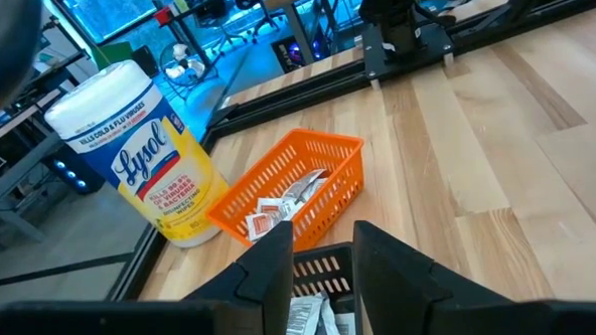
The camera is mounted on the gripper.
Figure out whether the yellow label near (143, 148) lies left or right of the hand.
That's left.

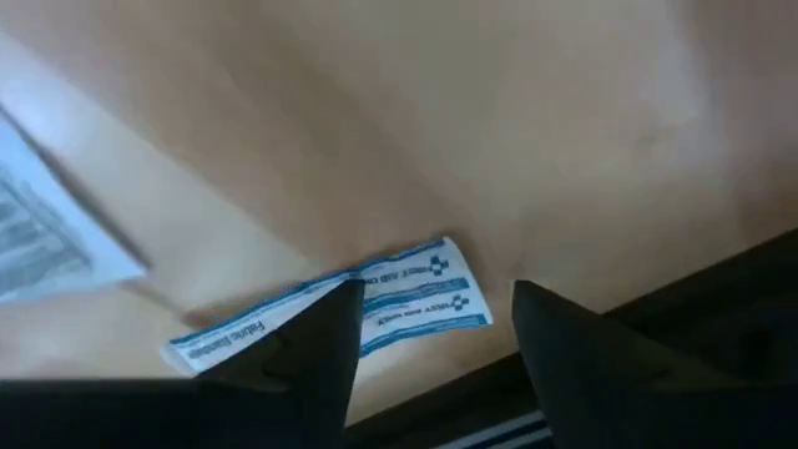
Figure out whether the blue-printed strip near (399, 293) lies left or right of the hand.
That's left.

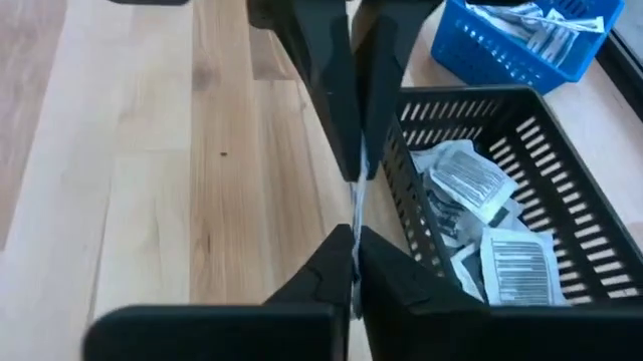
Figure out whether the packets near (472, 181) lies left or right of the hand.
That's right.

